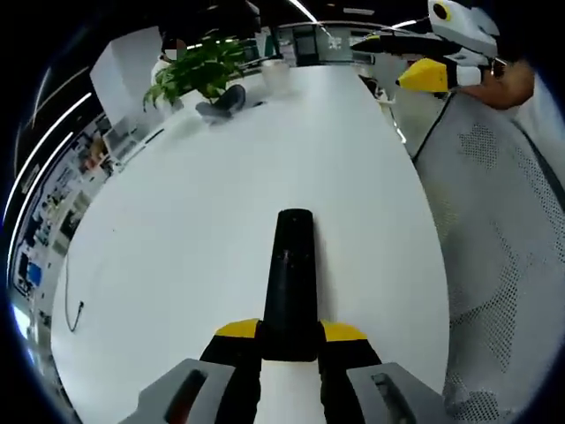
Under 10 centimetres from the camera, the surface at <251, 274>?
nope
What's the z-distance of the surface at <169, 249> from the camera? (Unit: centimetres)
22.2 centimetres
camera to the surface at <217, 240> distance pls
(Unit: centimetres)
21.6 centimetres
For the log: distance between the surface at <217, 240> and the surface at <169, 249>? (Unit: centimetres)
8.5 centimetres
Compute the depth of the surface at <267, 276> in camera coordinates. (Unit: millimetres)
181 millimetres
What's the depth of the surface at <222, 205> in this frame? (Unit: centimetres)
25.0 centimetres
